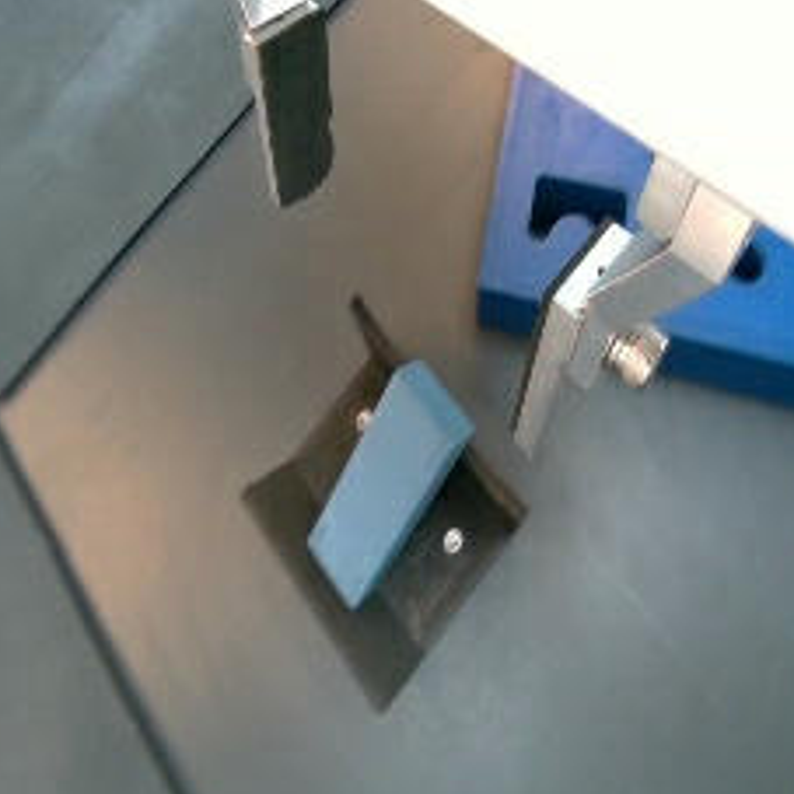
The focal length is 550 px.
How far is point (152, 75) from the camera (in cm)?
37.9
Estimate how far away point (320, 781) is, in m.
0.31
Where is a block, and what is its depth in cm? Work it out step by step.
Position in the image: (414, 435)
Edges: (349, 462), (424, 507)
Apparent size = √((424 - 349)² + (507 - 462)²) = 87 px
Physical size ≈ 4.5 cm
Depth = focal length × physical size / apparent size = 550 × 4.5 / 87 = 28.4 cm
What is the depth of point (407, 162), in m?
0.38
